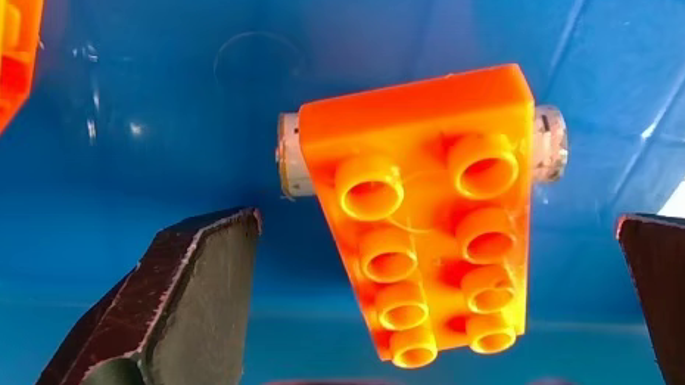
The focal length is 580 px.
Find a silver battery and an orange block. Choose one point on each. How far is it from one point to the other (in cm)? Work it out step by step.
Silver battery: pixel (287, 154), depth ≈ 8.8 cm
Orange block: pixel (427, 210), depth ≈ 9.3 cm
Gap in the image plane ≈ 2.3 cm
Depth gap = 9.3 - 8.8 = 0.5 cm
Distance = √(gap in the image plane² + depth gap²) = √(2.3² + 0.5²) = 2.4 cm
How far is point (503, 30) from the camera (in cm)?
10.0
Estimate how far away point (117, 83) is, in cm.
9.6
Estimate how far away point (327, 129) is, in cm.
8.3
